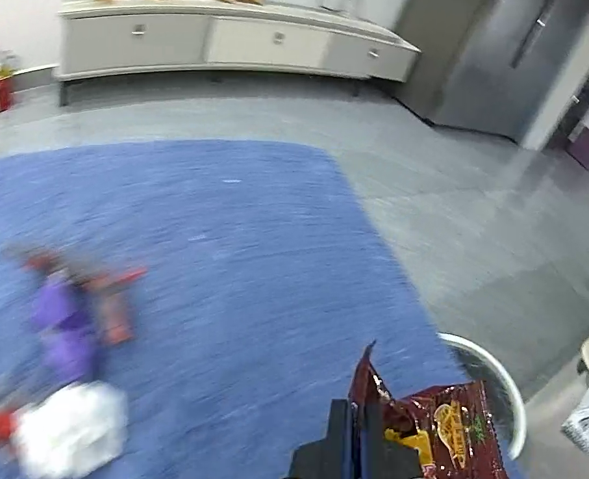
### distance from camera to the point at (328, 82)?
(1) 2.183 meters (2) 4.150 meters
(1)

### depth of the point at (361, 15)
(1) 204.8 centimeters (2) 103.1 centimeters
(1)

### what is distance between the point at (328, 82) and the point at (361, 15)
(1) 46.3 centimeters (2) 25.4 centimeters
(1)

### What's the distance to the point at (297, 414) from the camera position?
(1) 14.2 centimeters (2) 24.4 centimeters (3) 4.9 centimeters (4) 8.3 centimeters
(2)

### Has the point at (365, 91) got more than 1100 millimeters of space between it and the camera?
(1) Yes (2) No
(1)

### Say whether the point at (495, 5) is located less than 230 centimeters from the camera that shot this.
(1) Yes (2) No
(1)

